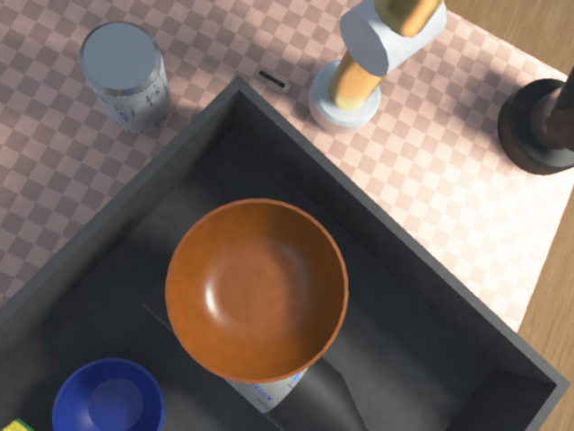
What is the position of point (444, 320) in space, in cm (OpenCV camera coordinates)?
(16.9, 11.2, 58.7)

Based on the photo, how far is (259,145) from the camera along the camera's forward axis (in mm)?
572

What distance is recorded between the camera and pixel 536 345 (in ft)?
4.73

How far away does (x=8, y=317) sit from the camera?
432 mm

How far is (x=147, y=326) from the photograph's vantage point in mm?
556

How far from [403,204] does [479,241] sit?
98mm

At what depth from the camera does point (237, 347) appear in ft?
1.56

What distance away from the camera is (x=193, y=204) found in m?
0.58

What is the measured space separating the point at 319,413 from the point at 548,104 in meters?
0.39

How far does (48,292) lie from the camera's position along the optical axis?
1.559 feet

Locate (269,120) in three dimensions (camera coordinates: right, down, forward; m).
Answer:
(-0.015, -0.083, 0.485)

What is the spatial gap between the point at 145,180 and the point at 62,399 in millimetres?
219

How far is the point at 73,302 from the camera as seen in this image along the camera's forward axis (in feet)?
1.80

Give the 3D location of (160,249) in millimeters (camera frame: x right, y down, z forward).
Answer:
(-127, 34, 567)

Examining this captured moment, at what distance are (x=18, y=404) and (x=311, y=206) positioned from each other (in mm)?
342

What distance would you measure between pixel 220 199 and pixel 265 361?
0.614 feet

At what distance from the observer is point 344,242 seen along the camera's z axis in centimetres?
59.3
